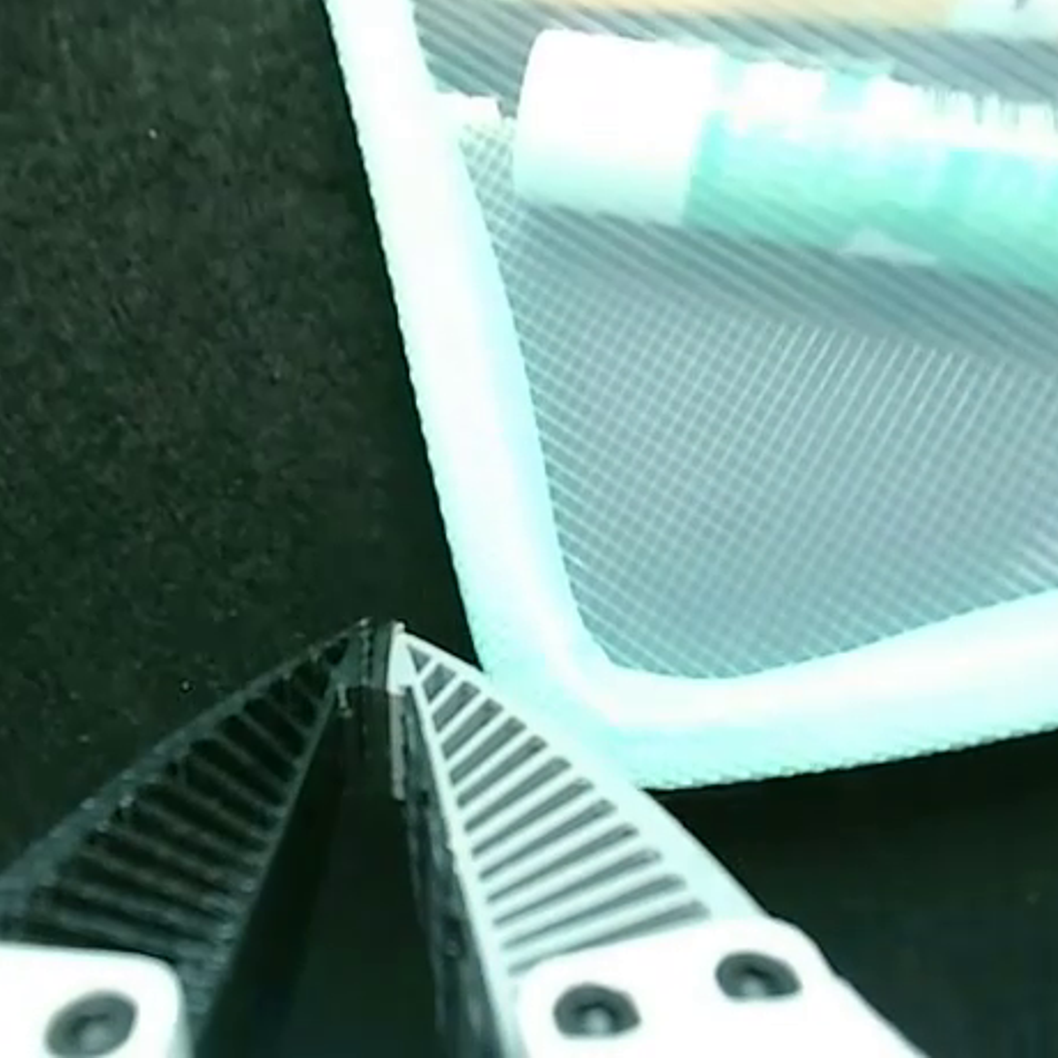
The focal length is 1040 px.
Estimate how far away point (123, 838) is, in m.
0.094
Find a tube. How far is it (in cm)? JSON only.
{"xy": [840, 162], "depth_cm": 14.7}
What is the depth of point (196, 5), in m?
0.167
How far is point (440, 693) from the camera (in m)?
0.122
